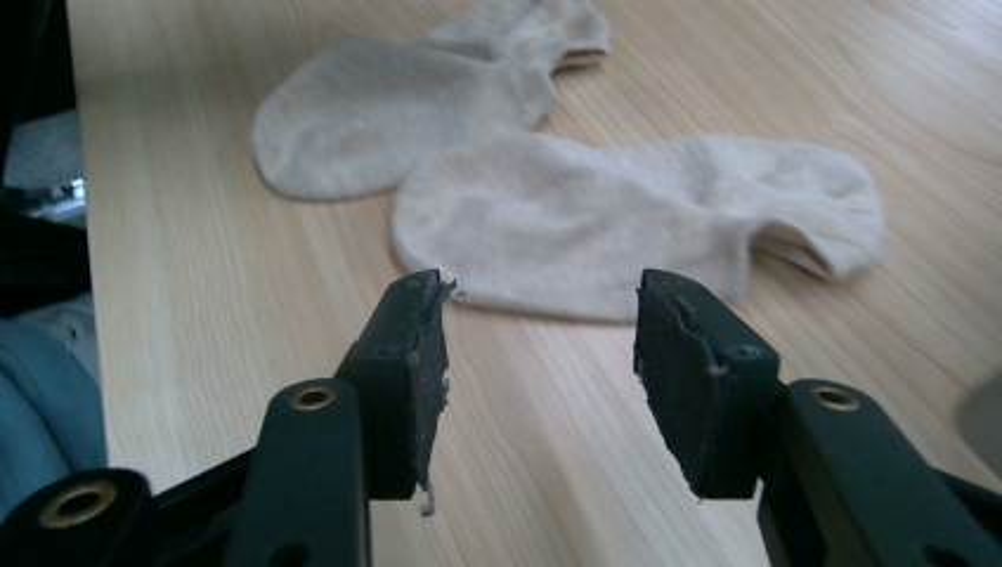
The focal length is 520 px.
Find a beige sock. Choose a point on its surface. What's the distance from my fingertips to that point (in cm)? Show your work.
Where the fingertips would meet: at (540, 313), depth ≈ 11.2 cm
Beige sock: at (539, 216), depth ≈ 20.4 cm
Forward = object depth - fingertip depth = 20.4 - 11.2 = 9.2 cm
Right of the fingertips ≈ 0.7 cm
Down from the fingertips ≈ -3.3 cm
Straight-line distance = √(forward² + right² + down²) = √(9.2² + 0.7² + (-3.3)²) = 9.8 cm
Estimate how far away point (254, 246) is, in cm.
20.1
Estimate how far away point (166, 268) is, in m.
0.197
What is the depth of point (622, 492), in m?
0.151
